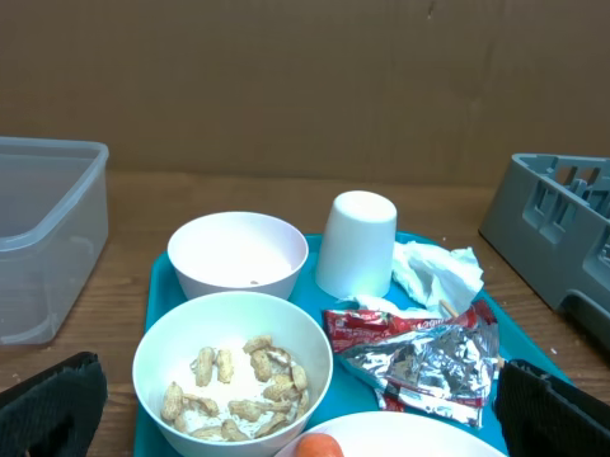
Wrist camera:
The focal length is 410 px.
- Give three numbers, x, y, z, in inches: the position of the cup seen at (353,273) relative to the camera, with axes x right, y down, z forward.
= (1.8, 1.5, 14.3)
